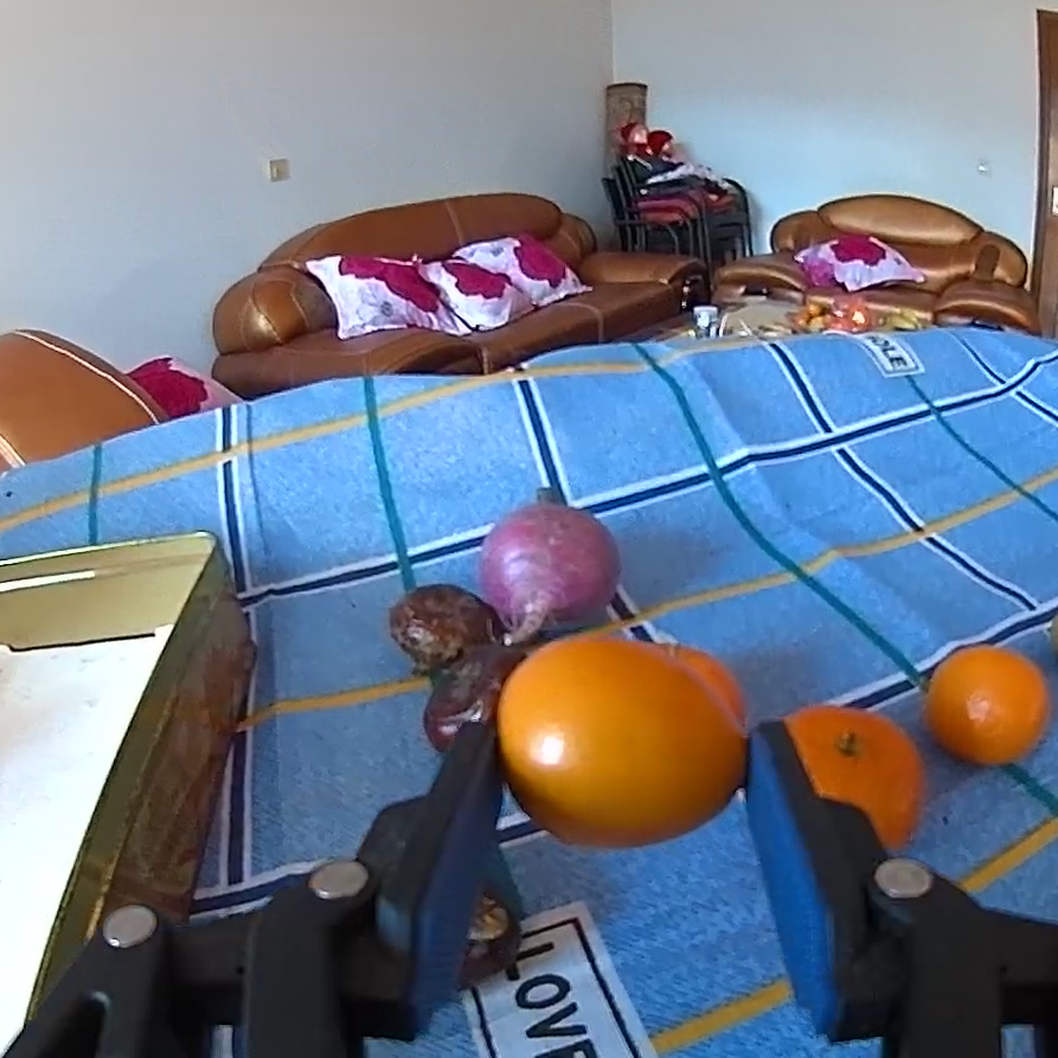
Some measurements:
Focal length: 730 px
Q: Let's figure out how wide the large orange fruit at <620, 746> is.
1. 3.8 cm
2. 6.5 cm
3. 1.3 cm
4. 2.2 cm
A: 1
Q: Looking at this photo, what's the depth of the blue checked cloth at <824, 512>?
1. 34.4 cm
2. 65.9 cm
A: 1
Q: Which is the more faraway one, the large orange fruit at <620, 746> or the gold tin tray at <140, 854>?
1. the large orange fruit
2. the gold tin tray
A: 2
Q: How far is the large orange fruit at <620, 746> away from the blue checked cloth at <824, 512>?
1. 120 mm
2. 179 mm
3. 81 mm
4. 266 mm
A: 4
